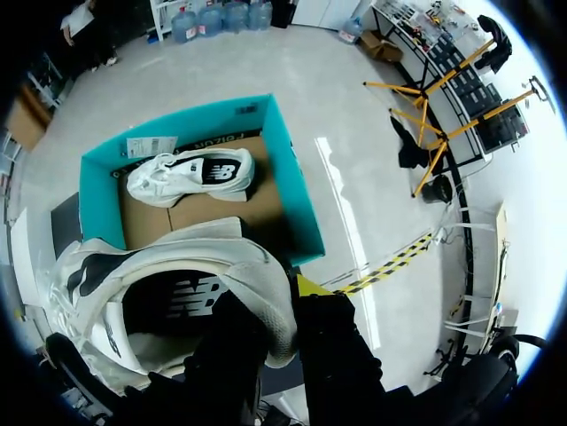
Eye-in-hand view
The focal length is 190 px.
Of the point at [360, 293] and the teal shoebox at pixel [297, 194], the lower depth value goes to the teal shoebox at pixel [297, 194].
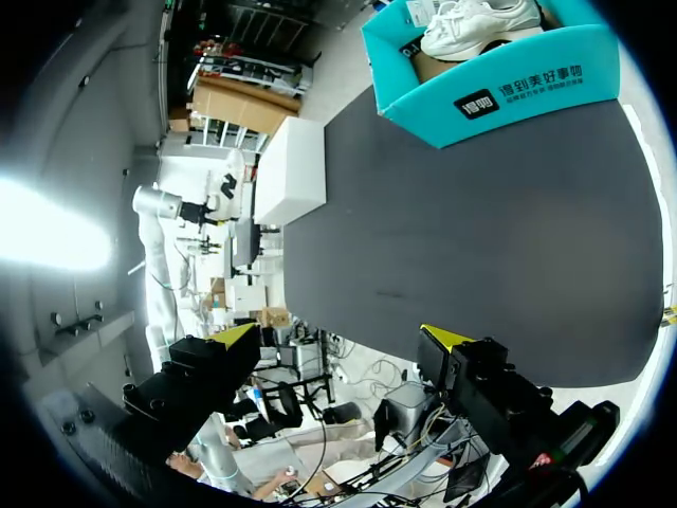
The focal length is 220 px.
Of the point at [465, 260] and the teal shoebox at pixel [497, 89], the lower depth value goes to the teal shoebox at pixel [497, 89].
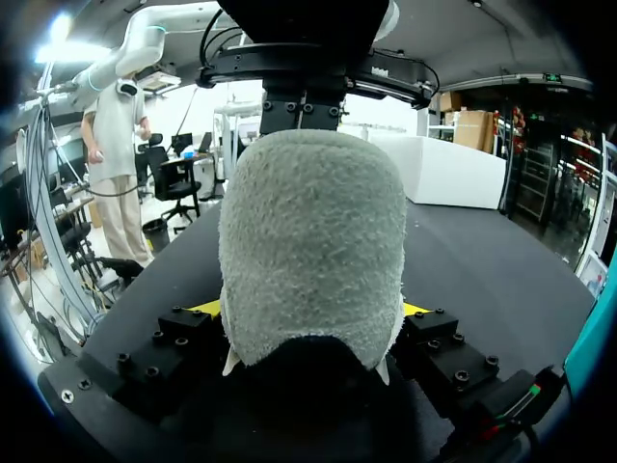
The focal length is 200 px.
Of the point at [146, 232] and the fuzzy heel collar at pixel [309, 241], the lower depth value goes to the fuzzy heel collar at pixel [309, 241].
